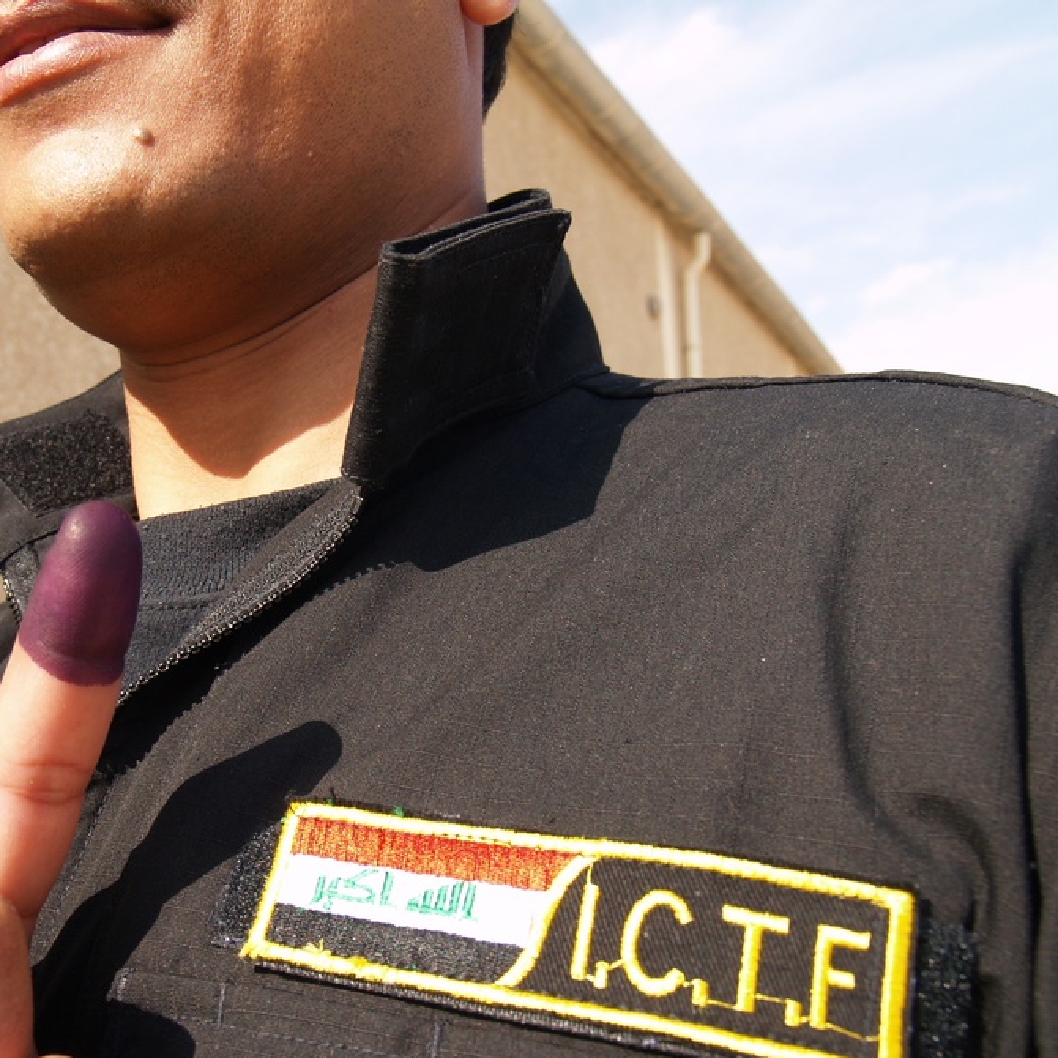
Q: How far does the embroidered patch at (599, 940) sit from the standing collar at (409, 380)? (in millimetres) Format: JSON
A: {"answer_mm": 145}
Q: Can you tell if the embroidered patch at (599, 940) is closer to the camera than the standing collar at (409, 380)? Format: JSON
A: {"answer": true}
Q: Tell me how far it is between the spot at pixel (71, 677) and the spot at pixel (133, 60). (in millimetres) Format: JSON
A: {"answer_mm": 184}
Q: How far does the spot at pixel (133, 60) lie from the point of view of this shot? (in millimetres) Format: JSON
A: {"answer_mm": 405}
